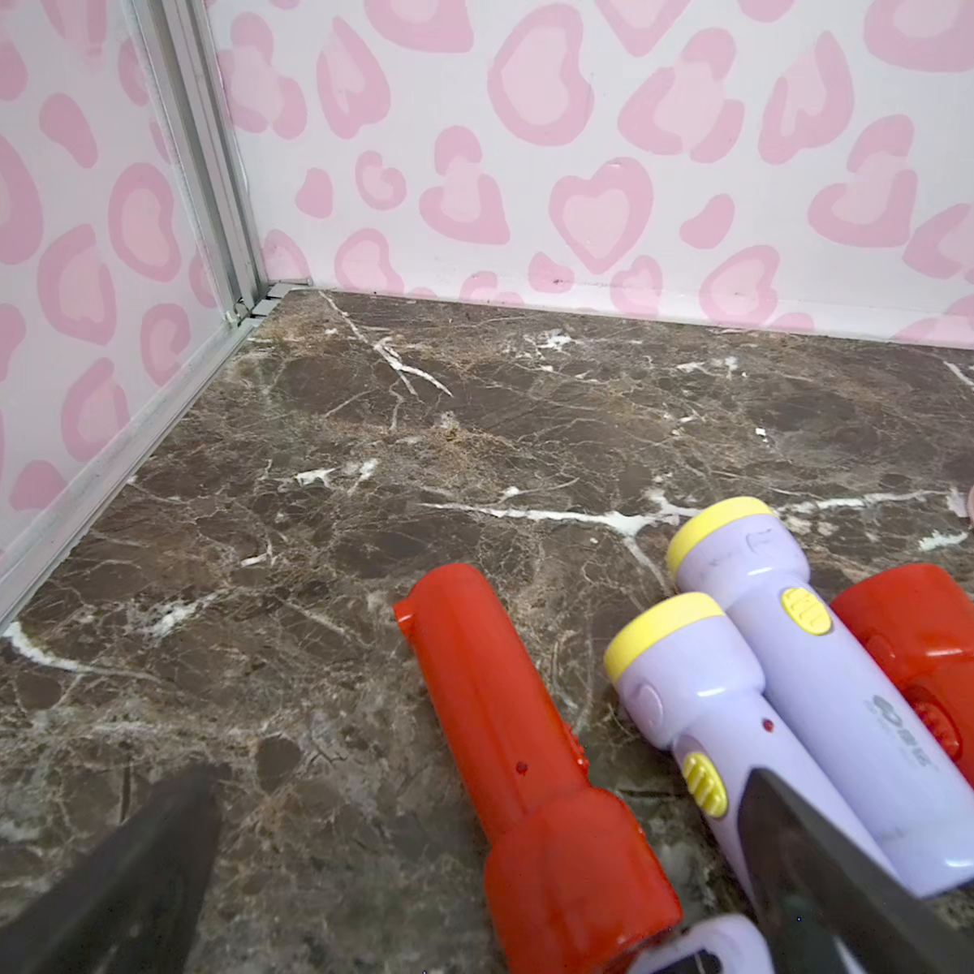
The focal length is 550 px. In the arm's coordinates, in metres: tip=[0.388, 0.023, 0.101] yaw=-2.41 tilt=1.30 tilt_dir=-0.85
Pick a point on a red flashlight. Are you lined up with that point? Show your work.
Red flashlight: pixel (582, 901)
Going straight down, the gripper lands at: (471, 924)
Offset right in the picture ≈ 0.025 m
Offset up in the picture ≈ -0.004 m
Picture right, in the arm's axes = (cos(yaw), sin(yaw)) = (cos(-2.41), sin(-2.41)) = (-0.744, -0.668)
Picture up, in the arm's axes = (-sin(yaw), cos(yaw)) = (0.668, -0.744)
Move = offset right × picture right + offset up × picture up = 0.025 × (-0.744, -0.668) + (-0.004) × (0.668, -0.744) = (-0.021, -0.014) m
Target = tip + move = (0.388, 0.023) + (-0.021, -0.014) = (0.367, 0.009) m
Distance to move = √((-0.021)² + (-0.014)²) = 0.025 m
Lined up (within 0.02 m)? 0.025 ≥ 0.02, so no
